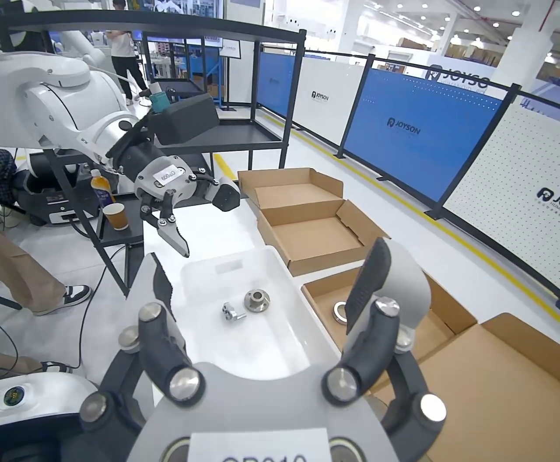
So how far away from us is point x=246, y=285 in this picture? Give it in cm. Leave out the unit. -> 46.8
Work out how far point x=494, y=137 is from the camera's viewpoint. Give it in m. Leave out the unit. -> 1.289
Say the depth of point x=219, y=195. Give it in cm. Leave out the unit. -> 31.0
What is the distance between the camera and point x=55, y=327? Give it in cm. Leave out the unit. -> 79.3
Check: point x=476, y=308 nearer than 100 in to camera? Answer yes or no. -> Yes.
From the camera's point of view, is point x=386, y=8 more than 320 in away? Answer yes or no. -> No.
